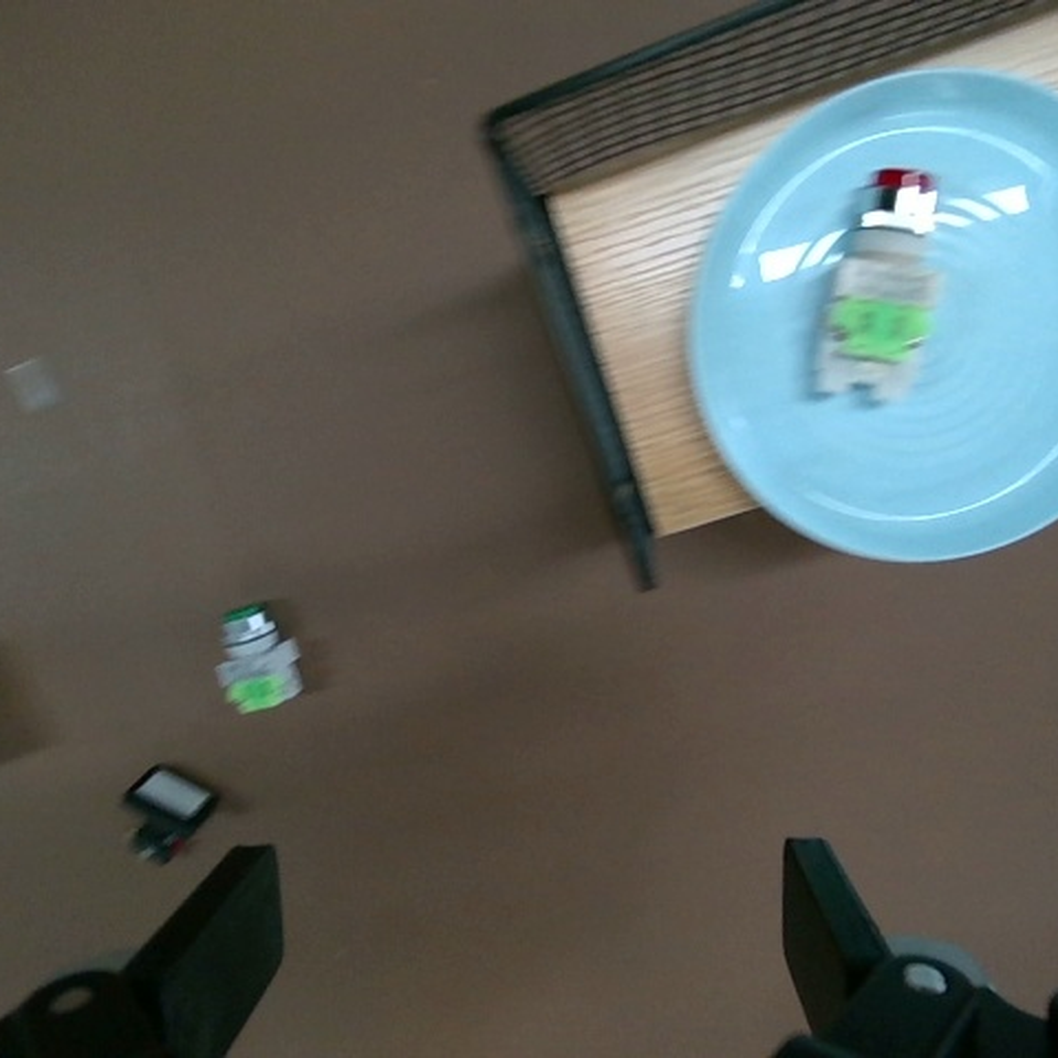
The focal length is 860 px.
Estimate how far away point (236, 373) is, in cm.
52.5
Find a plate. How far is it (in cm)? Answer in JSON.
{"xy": [1052, 247], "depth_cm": 33.7}
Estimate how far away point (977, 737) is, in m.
0.541
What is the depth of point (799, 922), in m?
0.137
